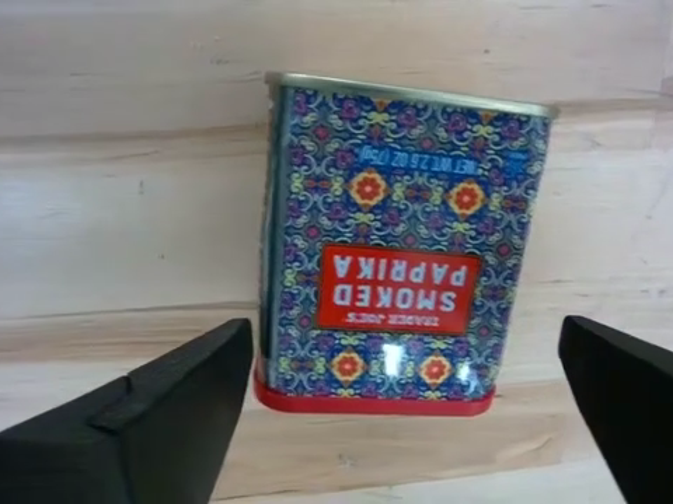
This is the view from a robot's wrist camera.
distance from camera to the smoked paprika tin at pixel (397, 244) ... 11.1 centimeters
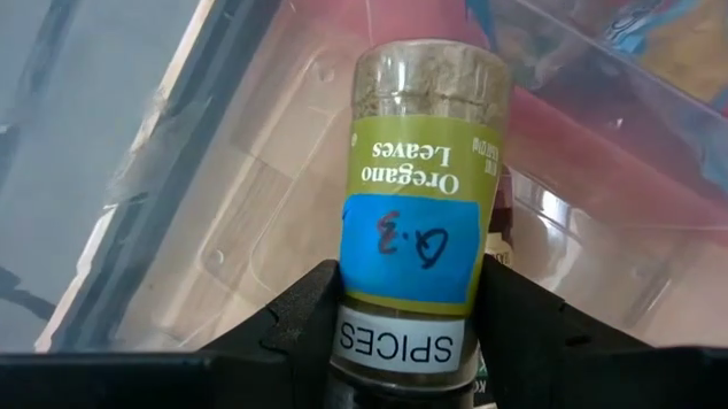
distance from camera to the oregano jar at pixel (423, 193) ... 8.3 centimeters
